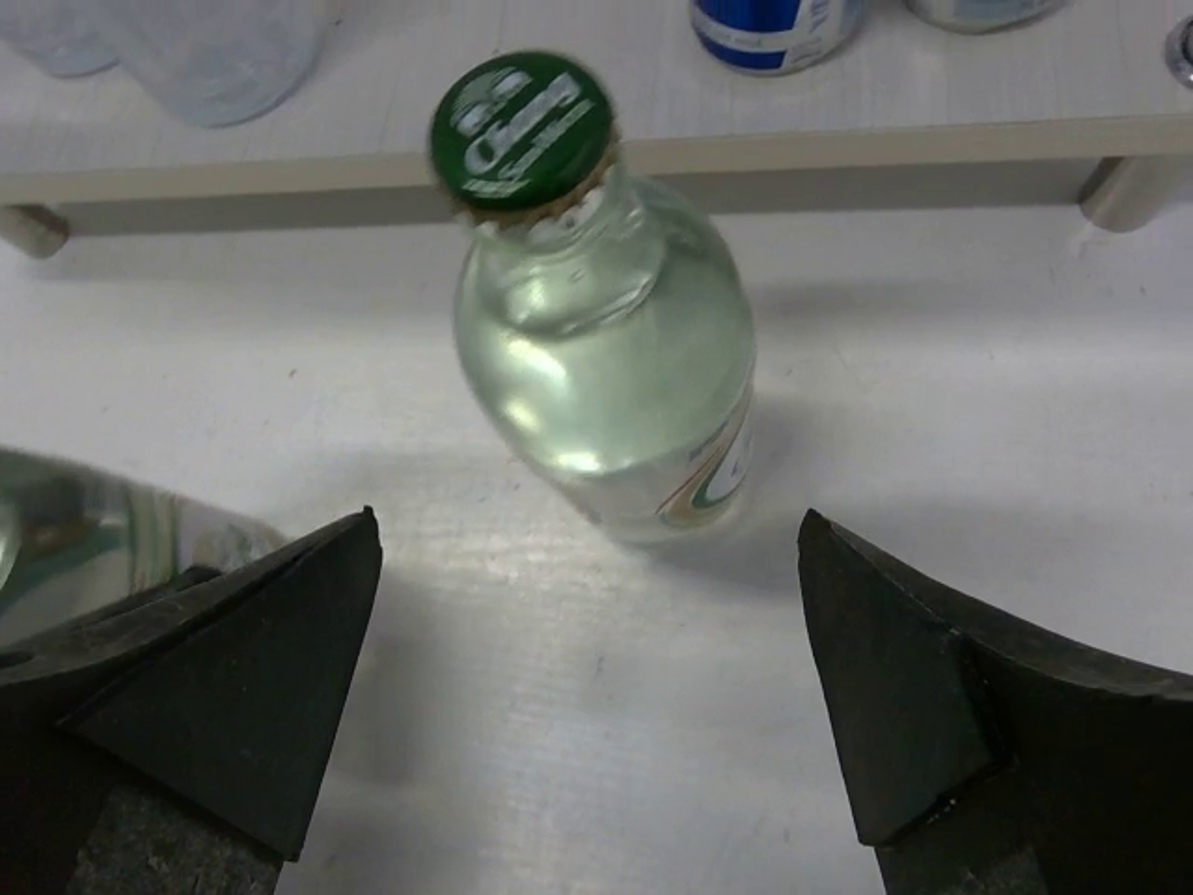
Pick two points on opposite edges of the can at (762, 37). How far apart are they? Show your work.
Real size: about 4.3 cm
Edges: (699, 37), (847, 37)
Apparent size = 847 - 699 = 148 px
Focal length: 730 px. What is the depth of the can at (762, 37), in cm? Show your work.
Distance from the camera = focal length * real size / apparent size = 730 * 4.3 / 148 = 21.2 cm
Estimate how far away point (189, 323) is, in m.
0.316
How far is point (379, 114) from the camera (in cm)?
24.5
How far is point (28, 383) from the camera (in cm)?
32.2
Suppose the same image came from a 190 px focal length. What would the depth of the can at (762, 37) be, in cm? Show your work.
Distance from the camera = focal length * real size / apparent size = 190 * 4.3 / 148 = 5.5 cm
